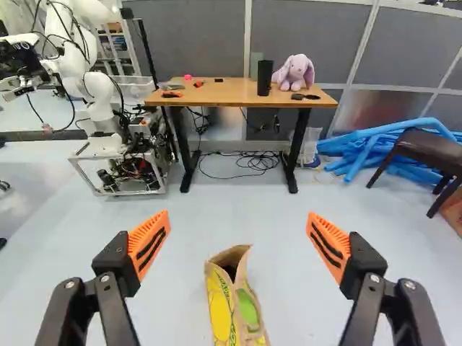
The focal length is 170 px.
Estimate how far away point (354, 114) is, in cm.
154.3
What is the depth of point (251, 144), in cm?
176.8
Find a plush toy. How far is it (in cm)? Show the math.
Location: (294, 72)
Opposite edges: (282, 90), (310, 60)
Span in the image = √((310 − 282)² + (90 − 60)²) = 41 px
Actual span ≈ 23.7 cm
Depth = focal length × actual span ÷ span in the image = 170 × 23.7 ÷ 41 = 98.3 cm
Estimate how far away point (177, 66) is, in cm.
128.8
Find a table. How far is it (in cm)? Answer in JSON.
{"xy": [224, 94], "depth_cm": 102.6}
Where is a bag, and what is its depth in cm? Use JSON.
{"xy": [234, 314], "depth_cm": 57.4}
